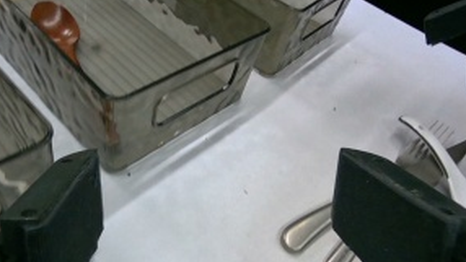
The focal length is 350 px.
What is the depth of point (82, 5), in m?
0.38
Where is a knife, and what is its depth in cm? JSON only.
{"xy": [307, 228], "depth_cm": 25.4}
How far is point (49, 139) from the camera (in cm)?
17.5
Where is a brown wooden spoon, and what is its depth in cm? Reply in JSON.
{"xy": [52, 18], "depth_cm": 32.1}
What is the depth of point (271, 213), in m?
0.26
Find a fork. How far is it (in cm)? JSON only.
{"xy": [414, 152], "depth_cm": 31.7}
